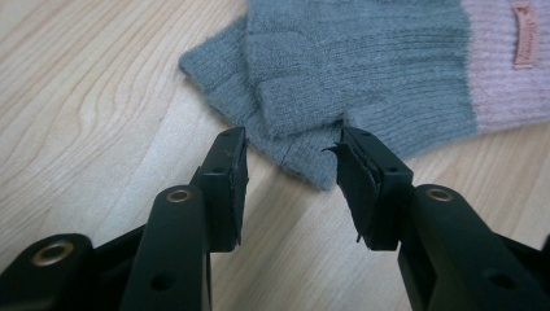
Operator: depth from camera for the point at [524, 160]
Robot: 14.7 centimeters
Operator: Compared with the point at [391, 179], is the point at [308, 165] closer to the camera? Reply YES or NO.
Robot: NO
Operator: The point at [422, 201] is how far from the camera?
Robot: 6.9 centimeters
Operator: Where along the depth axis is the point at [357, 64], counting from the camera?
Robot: 12.6 centimeters
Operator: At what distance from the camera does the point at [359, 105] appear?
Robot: 12.5 centimeters
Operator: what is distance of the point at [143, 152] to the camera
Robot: 12.7 centimeters
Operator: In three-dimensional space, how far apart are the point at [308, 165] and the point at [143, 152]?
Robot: 7.5 centimeters
